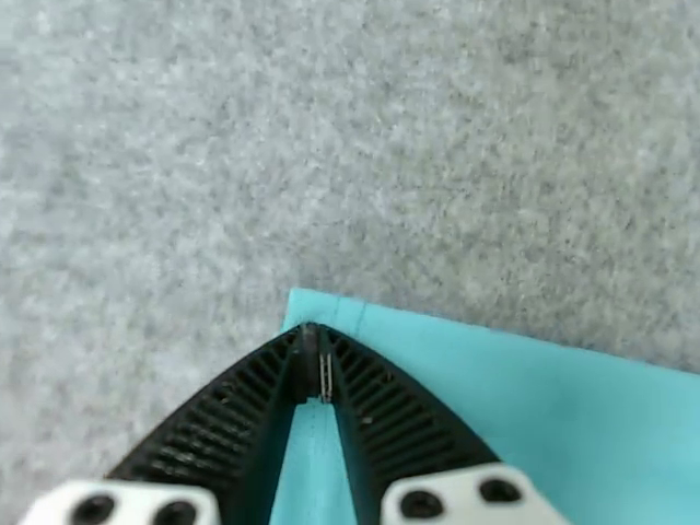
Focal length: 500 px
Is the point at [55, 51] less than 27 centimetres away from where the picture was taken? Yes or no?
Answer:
yes
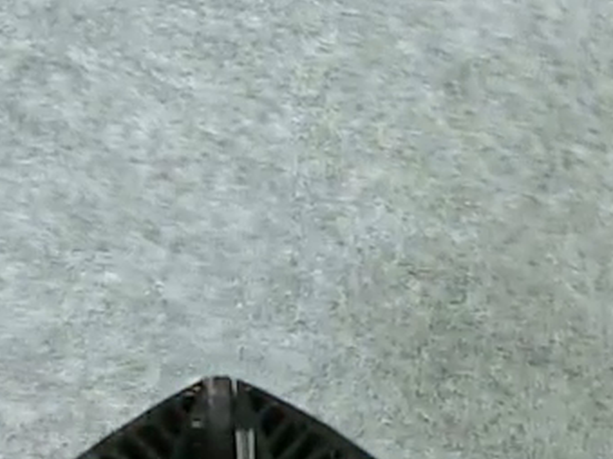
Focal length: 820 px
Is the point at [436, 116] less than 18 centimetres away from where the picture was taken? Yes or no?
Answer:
no
